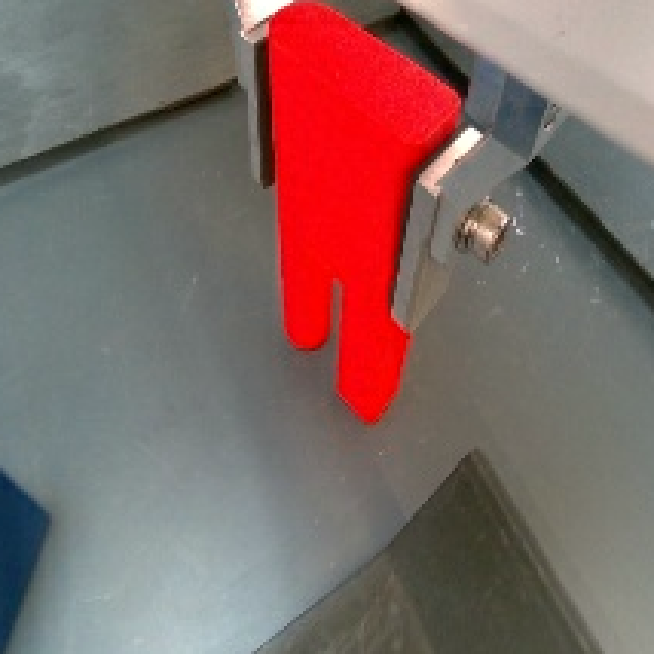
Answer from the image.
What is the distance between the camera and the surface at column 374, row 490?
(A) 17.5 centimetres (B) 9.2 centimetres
A
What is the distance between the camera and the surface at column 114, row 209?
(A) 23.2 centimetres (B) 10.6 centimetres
A
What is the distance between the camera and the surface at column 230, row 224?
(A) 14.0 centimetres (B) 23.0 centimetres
B
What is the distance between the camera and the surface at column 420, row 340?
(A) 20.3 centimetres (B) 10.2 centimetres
A
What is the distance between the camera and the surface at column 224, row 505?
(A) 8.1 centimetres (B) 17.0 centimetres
B
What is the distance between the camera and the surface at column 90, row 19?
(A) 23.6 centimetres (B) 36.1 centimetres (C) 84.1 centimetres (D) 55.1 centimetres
A
